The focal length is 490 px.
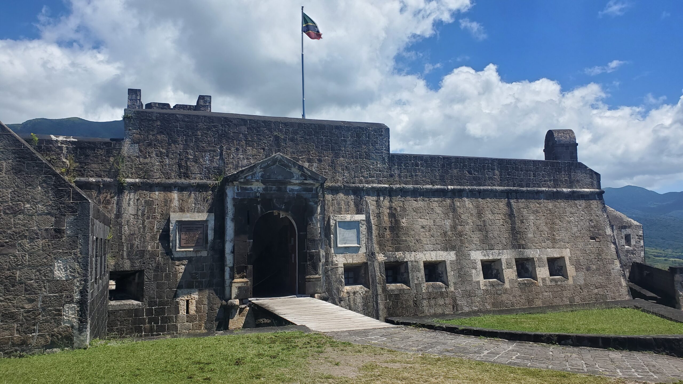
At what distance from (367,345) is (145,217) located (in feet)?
25.2

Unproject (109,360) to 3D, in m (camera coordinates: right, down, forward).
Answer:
(-3.43, 2.49, 7.31)

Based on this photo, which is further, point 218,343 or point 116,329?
point 116,329

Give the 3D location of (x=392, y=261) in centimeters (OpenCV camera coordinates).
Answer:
(156, 215, 1526)

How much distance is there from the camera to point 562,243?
17641mm

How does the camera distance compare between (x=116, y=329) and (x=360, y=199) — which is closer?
(x=116, y=329)

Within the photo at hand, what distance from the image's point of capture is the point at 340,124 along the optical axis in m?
15.4

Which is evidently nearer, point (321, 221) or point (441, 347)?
point (441, 347)

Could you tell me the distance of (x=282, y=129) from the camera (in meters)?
14.7

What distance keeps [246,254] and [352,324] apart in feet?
14.7

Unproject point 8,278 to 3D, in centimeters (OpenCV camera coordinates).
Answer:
(-559, 146, 831)

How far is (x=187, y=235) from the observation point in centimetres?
1322

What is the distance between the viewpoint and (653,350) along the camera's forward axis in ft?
28.5

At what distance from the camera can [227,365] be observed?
680 centimetres

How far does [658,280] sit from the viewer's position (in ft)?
58.1

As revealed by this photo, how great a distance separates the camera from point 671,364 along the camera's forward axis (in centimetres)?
771

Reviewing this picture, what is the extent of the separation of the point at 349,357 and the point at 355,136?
9.28 m

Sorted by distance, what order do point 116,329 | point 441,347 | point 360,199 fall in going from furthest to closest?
point 360,199, point 116,329, point 441,347

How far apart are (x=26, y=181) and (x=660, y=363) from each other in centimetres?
1098

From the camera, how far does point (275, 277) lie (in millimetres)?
16641

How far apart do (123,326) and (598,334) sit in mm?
10614

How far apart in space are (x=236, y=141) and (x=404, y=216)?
5712 mm

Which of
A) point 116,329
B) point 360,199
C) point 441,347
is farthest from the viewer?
point 360,199
